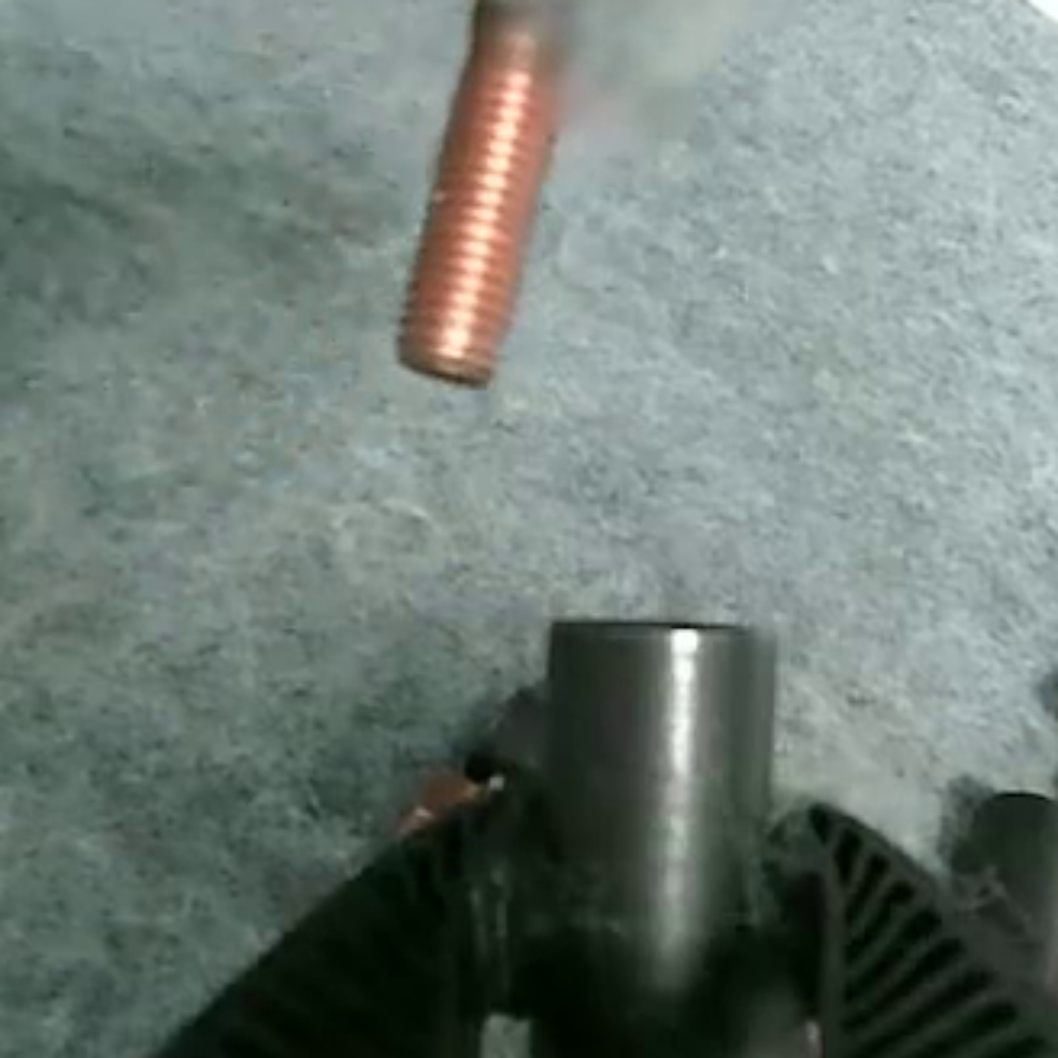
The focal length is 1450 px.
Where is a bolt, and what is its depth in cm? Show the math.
Pixel: (508, 101)
Opposite edges: (442, 379), (530, 12)
Span in pixels = sqrt((530 - 442)^2 + (379 - 12)^2) = 377 px
Actual span: about 3.1 cm
Depth = focal length * actual span / span in pixels = 1450 * 3.1 / 377 = 11.9 cm
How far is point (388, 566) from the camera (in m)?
0.228
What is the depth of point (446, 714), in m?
0.215
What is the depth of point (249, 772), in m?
0.198
